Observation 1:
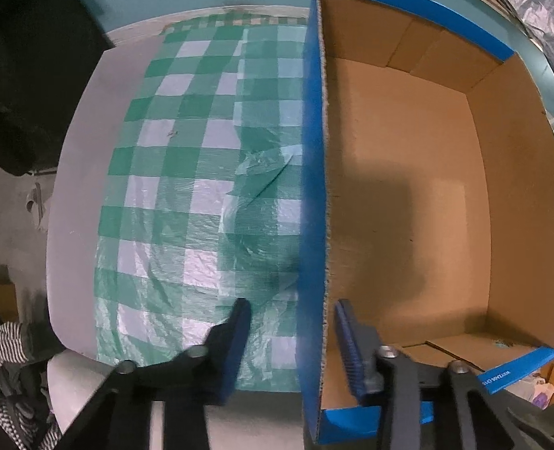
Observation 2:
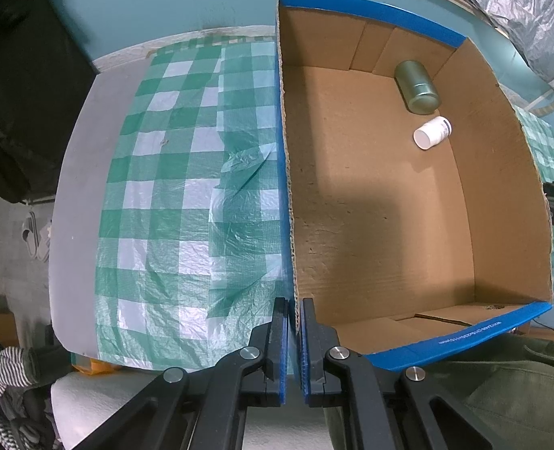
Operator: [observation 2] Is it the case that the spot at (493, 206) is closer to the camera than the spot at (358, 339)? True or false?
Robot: False.
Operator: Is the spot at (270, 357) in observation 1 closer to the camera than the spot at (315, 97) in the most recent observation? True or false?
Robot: True.
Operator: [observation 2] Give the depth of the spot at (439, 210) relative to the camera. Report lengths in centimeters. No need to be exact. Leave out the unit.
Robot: 23
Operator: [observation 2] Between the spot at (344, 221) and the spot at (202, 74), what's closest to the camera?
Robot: spot at (344, 221)
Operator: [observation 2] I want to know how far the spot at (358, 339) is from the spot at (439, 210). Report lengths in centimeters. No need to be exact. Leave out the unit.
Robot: 18
